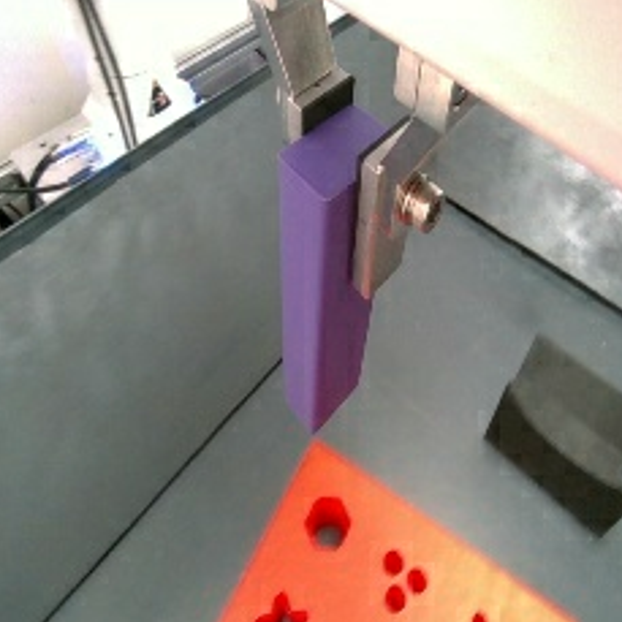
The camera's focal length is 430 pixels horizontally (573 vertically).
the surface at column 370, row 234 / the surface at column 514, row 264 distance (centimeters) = 50.5
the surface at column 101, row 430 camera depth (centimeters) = 38.5
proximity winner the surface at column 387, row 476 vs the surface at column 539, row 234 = surface at column 387, row 476
